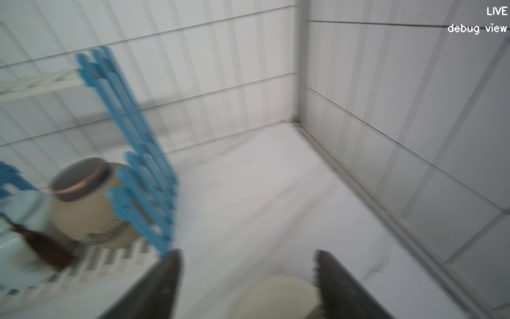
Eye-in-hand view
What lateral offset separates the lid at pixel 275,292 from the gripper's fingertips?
2.4 cm right.
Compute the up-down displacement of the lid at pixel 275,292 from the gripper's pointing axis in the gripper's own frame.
8.3 cm down.
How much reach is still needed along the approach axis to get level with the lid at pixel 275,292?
3.1 cm.
